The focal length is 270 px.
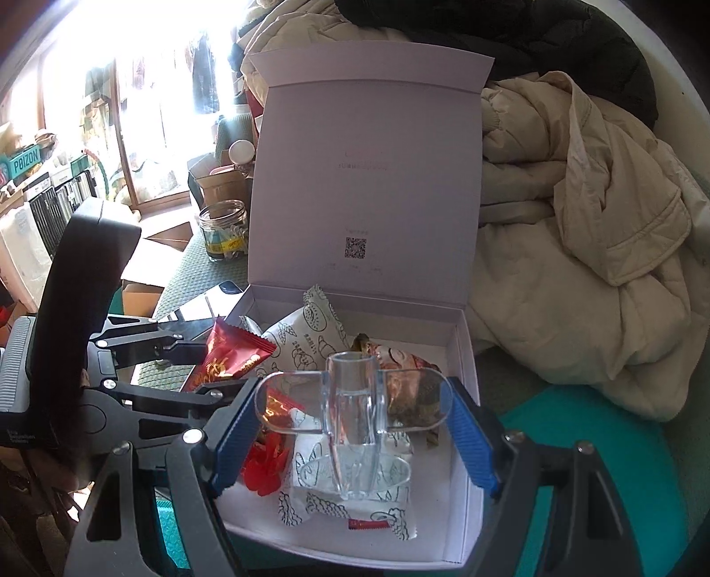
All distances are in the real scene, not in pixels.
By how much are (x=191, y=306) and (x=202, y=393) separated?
9.01 inches

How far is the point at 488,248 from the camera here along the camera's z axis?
262 millimetres

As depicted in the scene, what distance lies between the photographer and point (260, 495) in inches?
6.17

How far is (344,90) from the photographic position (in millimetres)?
209

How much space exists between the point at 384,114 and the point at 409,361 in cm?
22.5

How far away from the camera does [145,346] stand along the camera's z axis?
0.459ft

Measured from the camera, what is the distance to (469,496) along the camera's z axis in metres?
0.135

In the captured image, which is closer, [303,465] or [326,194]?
[303,465]

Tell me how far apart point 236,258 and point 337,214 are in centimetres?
23.3

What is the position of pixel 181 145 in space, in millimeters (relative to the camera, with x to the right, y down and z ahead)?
(-1434, -1356, 1650)

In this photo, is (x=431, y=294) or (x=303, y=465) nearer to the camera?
(x=303, y=465)

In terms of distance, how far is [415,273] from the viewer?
24.8 centimetres

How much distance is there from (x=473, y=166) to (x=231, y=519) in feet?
1.205

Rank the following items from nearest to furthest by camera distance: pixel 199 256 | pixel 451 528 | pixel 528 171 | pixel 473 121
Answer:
pixel 451 528, pixel 473 121, pixel 528 171, pixel 199 256

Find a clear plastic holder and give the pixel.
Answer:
(355, 400)

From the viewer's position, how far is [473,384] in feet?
0.621

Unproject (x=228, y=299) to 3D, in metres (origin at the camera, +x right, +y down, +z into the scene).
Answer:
(-0.160, -0.010, 0.327)

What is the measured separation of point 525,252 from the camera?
0.238 meters
